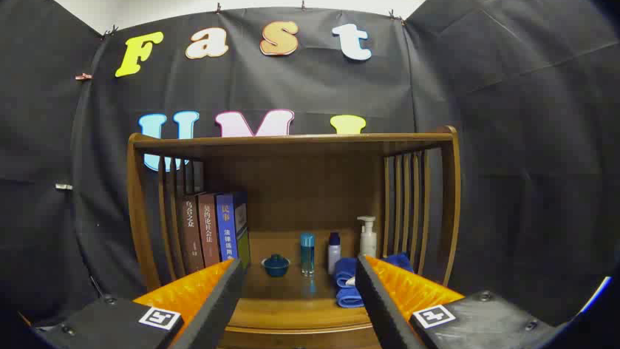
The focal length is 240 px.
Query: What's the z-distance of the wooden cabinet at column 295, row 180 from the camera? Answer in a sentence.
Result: The depth is 0.685 metres.
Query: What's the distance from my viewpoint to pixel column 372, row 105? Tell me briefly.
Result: Around 1.062 metres.
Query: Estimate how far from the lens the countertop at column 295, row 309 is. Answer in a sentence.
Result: The camera is 0.421 metres from the countertop at column 295, row 309.
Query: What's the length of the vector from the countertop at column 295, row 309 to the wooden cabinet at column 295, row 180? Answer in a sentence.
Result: It's about 0.397 metres.
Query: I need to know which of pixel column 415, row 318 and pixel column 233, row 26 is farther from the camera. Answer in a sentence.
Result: Pixel column 233, row 26 is the more distant one.
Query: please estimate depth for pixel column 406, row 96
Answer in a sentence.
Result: The depth is 1.088 metres.
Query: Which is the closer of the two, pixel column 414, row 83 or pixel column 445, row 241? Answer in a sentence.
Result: Pretty sure it's pixel column 445, row 241.
